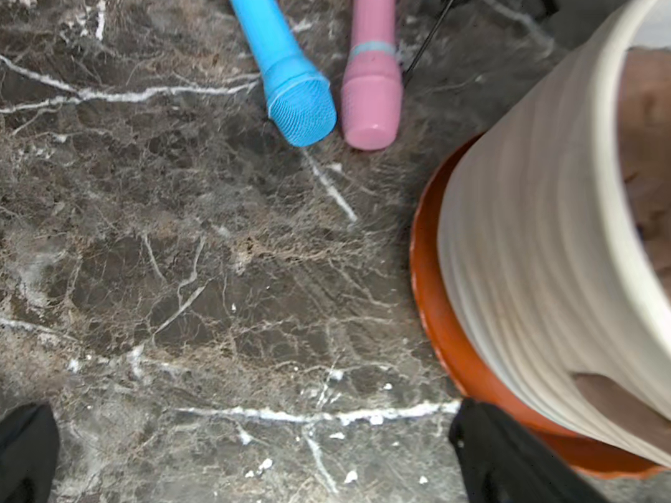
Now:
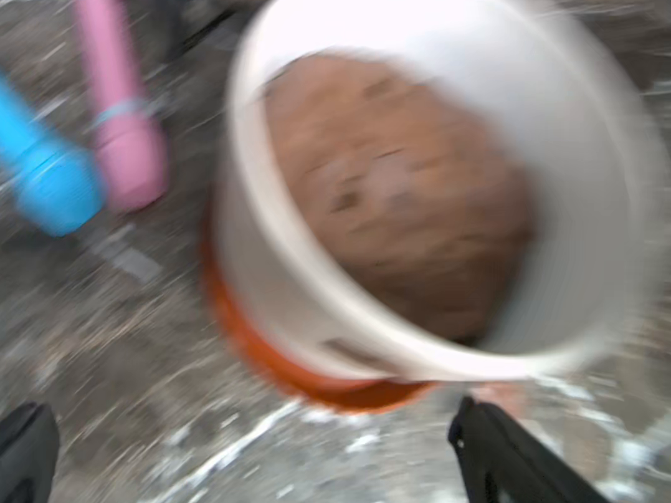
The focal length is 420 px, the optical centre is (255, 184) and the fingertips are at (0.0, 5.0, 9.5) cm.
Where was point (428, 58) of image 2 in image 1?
out of view
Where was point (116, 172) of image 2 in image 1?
[358, 108]
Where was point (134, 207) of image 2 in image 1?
[365, 147]
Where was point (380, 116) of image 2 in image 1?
out of view
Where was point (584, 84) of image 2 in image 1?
out of view
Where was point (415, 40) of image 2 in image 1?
out of view
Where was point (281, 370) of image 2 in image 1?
[455, 367]
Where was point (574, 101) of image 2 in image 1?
out of view
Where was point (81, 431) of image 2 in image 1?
[258, 324]
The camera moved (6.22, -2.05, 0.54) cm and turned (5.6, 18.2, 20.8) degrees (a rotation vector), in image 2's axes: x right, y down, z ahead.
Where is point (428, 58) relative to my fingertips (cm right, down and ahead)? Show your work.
In image 1: out of view, so can't triangulate
Depth by eye ≈ 28.4 cm
Right of the camera ≈ 11.7 cm
Down from the camera ≈ -8.0 cm
From the fingertips = (right, down, depth) − fingertips = (11.7, -8.0, 28.4) − (0.0, 5.0, 9.5) = (11.7, -13.0, 18.9) cm
If I closed now, would that point be between the fingertips? no
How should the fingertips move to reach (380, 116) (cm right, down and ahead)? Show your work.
In image 1: out of view, so can't triangulate
Depth by eye ≈ 26.6 cm
Right of the camera ≈ 8.0 cm
Down from the camera ≈ -4.1 cm
From the fingertips = (right, down, depth) − fingertips = (8.0, -4.1, 26.6) − (0.0, 5.0, 9.5) = (8.0, -9.1, 17.1) cm
If I closed now, would that point be between the fingertips? no
